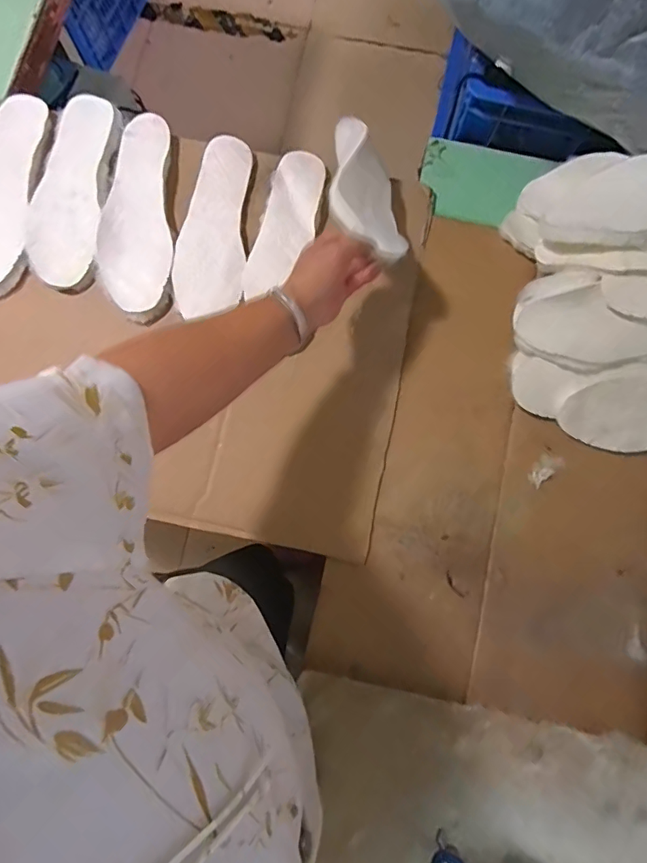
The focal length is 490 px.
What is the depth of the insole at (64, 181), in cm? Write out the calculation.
Opposite edges: (83, 95), (57, 290)
Actual size ≈ 25.8 cm
Size in pixels = √((83 − 57)² + (290 − 95)²) = 197 px
Depth = focal length × actual size / size in pixels = 490 × 25.8 / 197 = 64.2 cm
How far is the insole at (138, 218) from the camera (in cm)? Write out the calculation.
Opposite edges: (140, 114), (138, 322)
Actual size ≈ 27.0 cm
Size in pixels = √((140 − 138)² + (322 − 114)²) = 208 px
Depth = focal length × actual size / size in pixels = 490 × 27.0 / 208 = 63.6 cm
